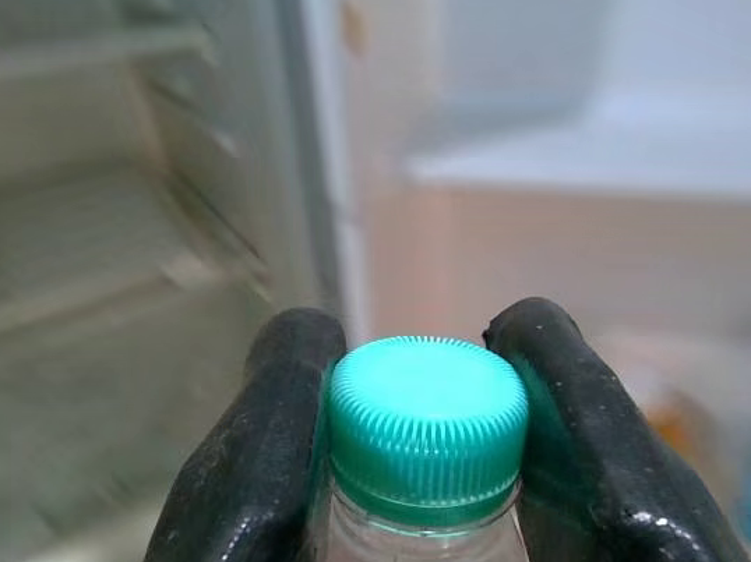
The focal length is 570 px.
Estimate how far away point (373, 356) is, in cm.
8.6
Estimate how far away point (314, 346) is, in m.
0.082
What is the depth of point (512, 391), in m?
0.078
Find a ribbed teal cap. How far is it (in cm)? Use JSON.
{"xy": [427, 410], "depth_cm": 7.3}
